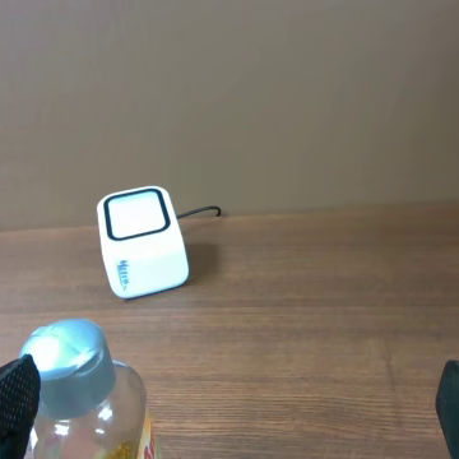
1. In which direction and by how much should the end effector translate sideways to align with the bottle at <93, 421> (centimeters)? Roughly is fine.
5 cm left
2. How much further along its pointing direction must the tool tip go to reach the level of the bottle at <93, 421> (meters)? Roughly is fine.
Roughly 0.04 m
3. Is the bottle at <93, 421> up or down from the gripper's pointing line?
Down
